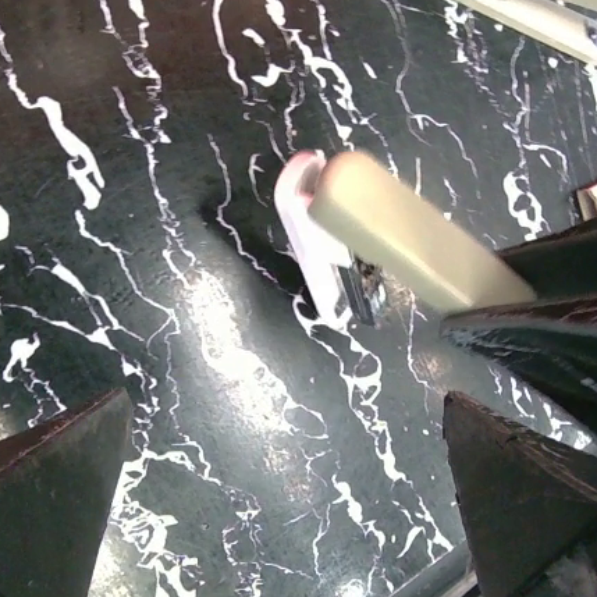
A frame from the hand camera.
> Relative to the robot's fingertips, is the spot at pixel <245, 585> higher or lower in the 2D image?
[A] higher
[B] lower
B
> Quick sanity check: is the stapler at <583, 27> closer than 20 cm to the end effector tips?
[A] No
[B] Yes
A
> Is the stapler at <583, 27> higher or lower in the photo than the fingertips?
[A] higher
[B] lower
A
